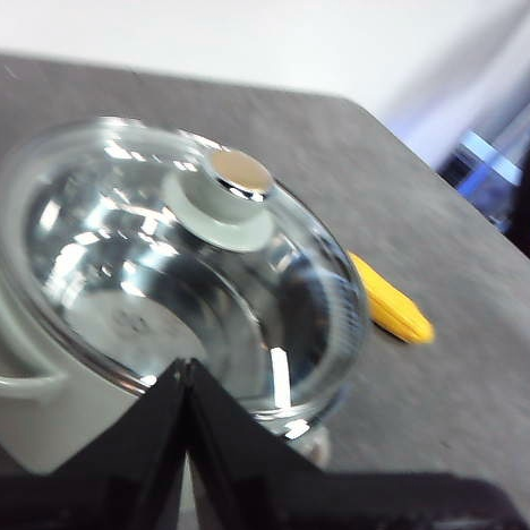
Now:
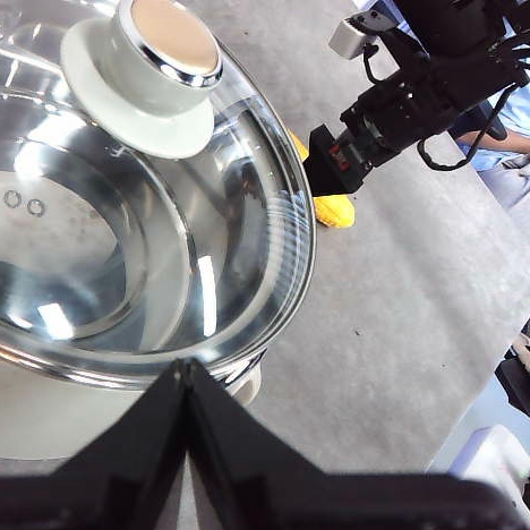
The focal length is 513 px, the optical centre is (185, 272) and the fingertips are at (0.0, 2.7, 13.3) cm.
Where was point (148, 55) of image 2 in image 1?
[221, 183]
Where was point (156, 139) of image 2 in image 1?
[230, 239]
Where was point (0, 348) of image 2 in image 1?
[124, 377]
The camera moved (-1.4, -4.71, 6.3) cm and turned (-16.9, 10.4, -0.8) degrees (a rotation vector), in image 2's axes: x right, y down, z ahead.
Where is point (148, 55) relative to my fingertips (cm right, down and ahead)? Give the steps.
Same point in image 1: (221, 183)
Lens distortion: small
Corrected for the turn = (221, 183) rotated by (16.9, -10.4, 0.8) degrees = (128, 12)
Parallax in y = 12 − 55 = -43 px
Pixels from centre = 12 − 272 = -260 px
Depth = (focal length × move down − pixels from centre × move ahead) / parallax = (513 × (-4.71) − (-260) × 6.3) / (-43) = (-2416.23 − (-1638)) / (-43) = -778.23 / (-43) = 18.1 cm
Right of the camera = (x − centre x) × depth / focal length = (148 − 185) × 18.1 / 513 = -1.3 cm
Down from the camera = (y − centre y) × depth / focal length = (55 − 272) × 18.1 / 513 = -7.7 cm
Offset = (right, down, depth) − fingertips = (-1.3, -7.7, 18.1) − (0.0, 2.7, 13.3) = (-1.3, -10.4, 4.8) cm
If I closed now, would that point be between the fingertips? no
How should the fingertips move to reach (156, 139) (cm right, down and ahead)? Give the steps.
Same point in image 1: (230, 239)
Lens distortion: small
Corrected for the turn = (230, 239) rotated by (16.9, -10.4, 0.8) degrees = (137, 79)
Parallax in y = 79 − 139 = -60 px
Pixels from centre = 79 − 272 = -193 px
Depth = (focal length × move down − pixels from centre × move ahead) / parallax = (513 × (-4.71) − (-193) × 6.3) / (-60) = (-2416.23 − (-1215.9)) / (-60) = -1200.33 / (-60) = 20.0 cm
Right of the camera = (x − centre x) × depth / focal length = (156 − 185) × 20.0 / 513 = -1.1 cm
Down from the camera = (y − centre y) × depth / focal length = (139 − 272) × 20.0 / 513 = -5.2 cm
Offset = (right, down, depth) − fingertips = (-1.1, -5.2, 20.0) − (0.0, 2.7, 13.3) = (-1.1, -7.9, 6.7) cm
If I closed now, would that point be between the fingertips? no
